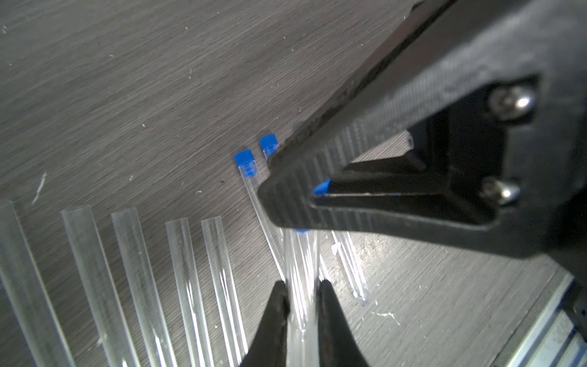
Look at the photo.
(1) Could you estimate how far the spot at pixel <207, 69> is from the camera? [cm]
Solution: 18.9 cm
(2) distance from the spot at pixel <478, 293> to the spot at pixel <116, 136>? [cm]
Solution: 37.8 cm
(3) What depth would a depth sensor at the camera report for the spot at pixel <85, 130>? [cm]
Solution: 16.4 cm
